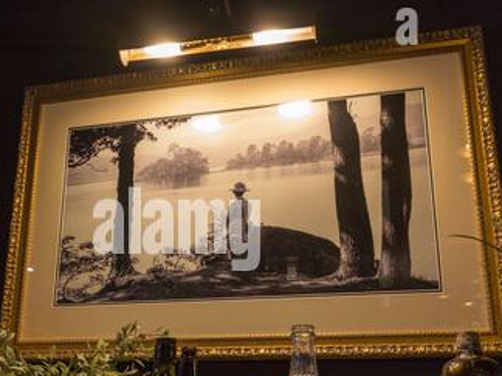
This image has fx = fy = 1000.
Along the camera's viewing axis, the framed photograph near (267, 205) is 6.0ft out.
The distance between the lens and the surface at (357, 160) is 5.9ft.
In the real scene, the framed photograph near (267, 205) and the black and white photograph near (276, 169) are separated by 0.2ft, point to point.
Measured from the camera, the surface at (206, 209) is 6.1ft away.
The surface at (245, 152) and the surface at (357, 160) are 0.7ft apart.
